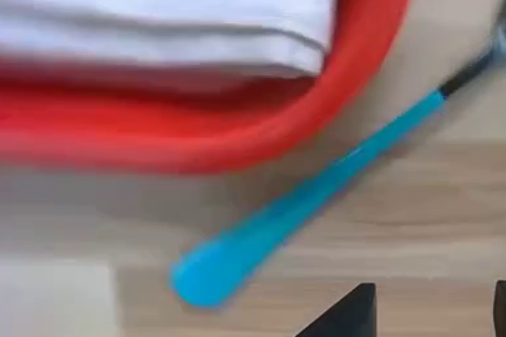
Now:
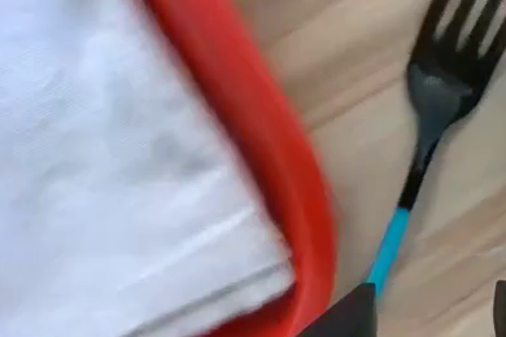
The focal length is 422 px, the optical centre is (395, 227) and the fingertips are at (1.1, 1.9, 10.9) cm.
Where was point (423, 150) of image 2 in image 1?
[485, 57]
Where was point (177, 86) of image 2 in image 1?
out of view
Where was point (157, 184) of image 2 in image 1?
out of view
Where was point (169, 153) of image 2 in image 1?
out of view
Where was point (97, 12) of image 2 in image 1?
out of view
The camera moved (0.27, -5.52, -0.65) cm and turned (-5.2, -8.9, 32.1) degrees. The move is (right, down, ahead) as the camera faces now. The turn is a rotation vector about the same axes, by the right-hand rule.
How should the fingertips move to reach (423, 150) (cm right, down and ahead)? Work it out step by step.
Match in image 1: (485, 57)
Lens distortion: small
Without the rotation = (485, 57) rotated by (5.2, 8.9, -32.1) degrees = (433, -36)
Shift in y = -36 - 150 = -186 px
Pixels from centre = -36 - 227 = -263 px
Depth = (focal length × move down - pixels from centre × move ahead) / shift = (422 × (-5.52) - (-263) × (-0.65)) / (-186) = (-2329.44 - 170.95) / (-186) = -2500.39 / (-186) = 13.4 cm
Right of the camera = (x - centre x) × depth / focal length = (423 - 395) × 13.4 / 422 = 0.9 cm
Down from the camera = (y - centre y) × depth / focal length = (150 - 227) × 13.4 / 422 = -2.4 cm
From the fingertips = (right, down, depth) - fingertips = (0.9, -2.4, 13.4) - (1.1, 1.9, 10.9) = (-0.2, -4.3, 2.5) cm
Between the fingers? no
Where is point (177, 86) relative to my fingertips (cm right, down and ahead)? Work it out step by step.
Match in image 1: out of view, so can't triangulate
Estimated depth ≈ 10.7 cm
Right of the camera = (x - centre x) × depth / focal length = (177 - 395) × 10.7 / 422 = -5.5 cm
Down from the camera = (y - centre y) × depth / focal length = (86 - 227) × 10.7 / 422 = -3.6 cm
From the fingertips = (right, down, depth) - fingertips = (-5.5, -3.6, 10.7) - (1.1, 1.9, 10.9) = (-6.6, -5.5, -0.2) cm
Between the fingers? no
